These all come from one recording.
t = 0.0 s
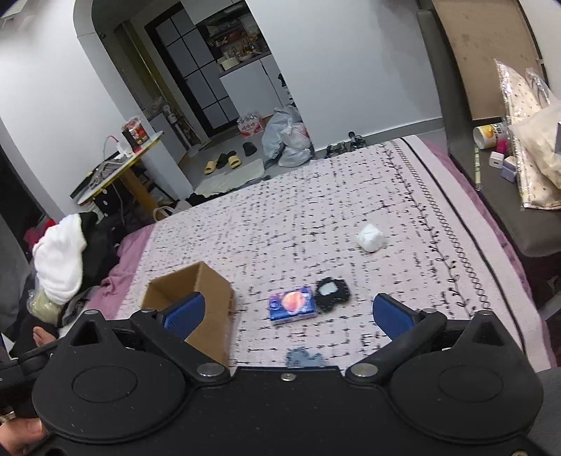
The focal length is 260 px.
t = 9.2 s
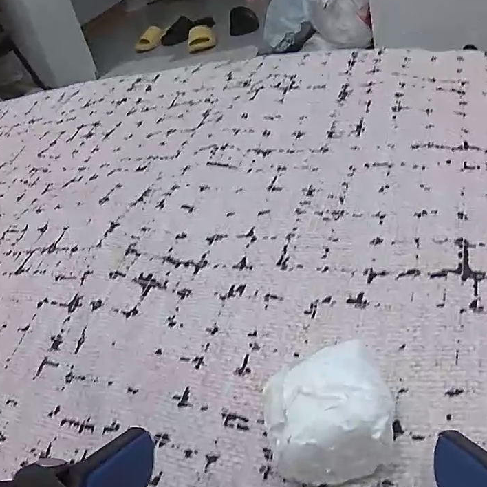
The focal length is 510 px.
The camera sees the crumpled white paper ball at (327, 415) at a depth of 6.3 in.
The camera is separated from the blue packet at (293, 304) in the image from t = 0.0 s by 15.6 in.
